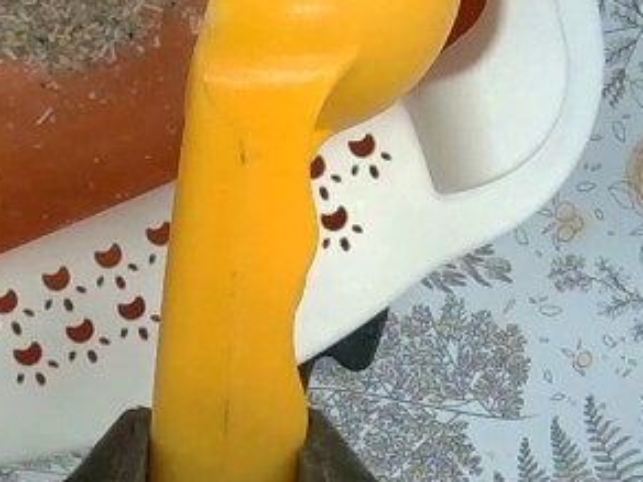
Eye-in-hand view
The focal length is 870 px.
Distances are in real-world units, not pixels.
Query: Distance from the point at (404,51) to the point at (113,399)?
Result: About 14.0 cm.
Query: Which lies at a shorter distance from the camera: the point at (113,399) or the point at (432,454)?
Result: Should be the point at (113,399).
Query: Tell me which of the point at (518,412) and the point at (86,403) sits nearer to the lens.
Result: The point at (86,403) is closer.
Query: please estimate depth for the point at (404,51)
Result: The depth is 15.1 cm.
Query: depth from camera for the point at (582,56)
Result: Depth: 25.5 cm.
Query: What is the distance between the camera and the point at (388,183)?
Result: About 25.8 cm.
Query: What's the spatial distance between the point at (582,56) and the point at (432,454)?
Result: Approximately 21.3 cm.
